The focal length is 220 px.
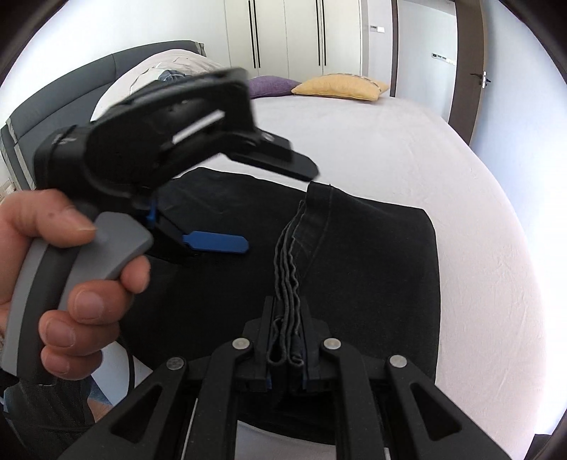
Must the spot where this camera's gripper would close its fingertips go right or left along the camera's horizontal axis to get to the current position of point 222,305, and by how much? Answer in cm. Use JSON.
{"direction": "left", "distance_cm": 4.7}

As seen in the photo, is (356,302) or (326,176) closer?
(356,302)

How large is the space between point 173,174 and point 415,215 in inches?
9.08

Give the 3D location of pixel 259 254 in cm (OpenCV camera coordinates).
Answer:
(-1.9, 0.9, 19.2)

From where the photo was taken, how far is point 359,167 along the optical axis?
12.65 inches

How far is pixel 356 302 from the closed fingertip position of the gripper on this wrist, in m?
0.06

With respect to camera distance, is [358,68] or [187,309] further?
[358,68]

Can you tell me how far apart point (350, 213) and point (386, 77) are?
2807 mm

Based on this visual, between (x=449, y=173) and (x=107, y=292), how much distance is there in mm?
491

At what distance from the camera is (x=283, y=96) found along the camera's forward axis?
2.918 ft

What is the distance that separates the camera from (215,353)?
0.231ft

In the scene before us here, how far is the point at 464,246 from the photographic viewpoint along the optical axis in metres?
0.19

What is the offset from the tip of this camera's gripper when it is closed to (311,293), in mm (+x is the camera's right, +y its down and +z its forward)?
(21, 0, 27)

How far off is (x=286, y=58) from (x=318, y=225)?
2.50 meters

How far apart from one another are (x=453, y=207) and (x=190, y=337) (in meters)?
0.36

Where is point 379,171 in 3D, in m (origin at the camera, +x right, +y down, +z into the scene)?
(0.157, -0.116, 0.310)

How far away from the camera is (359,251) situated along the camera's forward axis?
177 mm

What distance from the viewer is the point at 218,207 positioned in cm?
24.5

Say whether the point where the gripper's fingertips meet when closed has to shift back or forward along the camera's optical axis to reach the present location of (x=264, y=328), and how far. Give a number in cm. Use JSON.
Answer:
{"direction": "back", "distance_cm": 4.1}

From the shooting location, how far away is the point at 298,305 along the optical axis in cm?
10.3

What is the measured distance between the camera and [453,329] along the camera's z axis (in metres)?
0.14

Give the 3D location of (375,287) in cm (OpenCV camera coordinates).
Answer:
(7.3, 3.4, 15.6)

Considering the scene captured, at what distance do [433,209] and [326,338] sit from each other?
263 millimetres

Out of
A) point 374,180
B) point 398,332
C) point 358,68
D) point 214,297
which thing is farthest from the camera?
point 358,68

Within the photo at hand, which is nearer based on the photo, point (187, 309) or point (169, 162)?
point (169, 162)

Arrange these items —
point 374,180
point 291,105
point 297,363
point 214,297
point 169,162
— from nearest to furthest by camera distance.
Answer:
1. point 297,363
2. point 169,162
3. point 214,297
4. point 374,180
5. point 291,105

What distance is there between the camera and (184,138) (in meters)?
0.10
